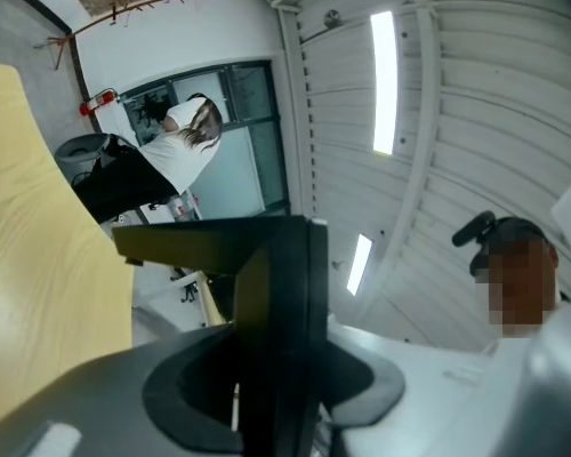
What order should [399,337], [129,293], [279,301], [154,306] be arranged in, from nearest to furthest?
[279,301] < [129,293] < [154,306] < [399,337]

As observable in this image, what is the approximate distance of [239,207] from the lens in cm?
305.5

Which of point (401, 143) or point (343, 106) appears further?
point (343, 106)

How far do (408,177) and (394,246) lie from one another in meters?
0.735

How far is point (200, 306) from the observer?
103.26 inches

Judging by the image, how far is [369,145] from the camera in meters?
1.810

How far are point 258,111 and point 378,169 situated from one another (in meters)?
1.947

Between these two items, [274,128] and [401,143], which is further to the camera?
[274,128]

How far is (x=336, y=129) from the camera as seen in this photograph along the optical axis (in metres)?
2.124

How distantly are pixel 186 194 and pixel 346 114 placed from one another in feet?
7.888

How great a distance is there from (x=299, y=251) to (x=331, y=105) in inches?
101.28

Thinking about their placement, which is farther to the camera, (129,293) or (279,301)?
(129,293)

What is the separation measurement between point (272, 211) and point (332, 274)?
185.5cm

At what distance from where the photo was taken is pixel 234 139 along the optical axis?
245.8 centimetres

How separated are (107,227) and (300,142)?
2.745 metres

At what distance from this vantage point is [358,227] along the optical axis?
2494mm

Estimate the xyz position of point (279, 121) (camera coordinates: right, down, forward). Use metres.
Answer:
(-0.073, -1.778, 2.650)

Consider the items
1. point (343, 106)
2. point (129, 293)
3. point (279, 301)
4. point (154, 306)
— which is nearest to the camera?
point (279, 301)

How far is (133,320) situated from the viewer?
0.940 metres

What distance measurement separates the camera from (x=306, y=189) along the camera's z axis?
3108 millimetres

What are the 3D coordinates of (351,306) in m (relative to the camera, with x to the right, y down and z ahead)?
(1.376, 1.578, 3.248)

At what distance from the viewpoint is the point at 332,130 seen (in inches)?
85.82

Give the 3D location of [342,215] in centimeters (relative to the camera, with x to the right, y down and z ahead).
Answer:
(90.3, -21.5, 272.6)
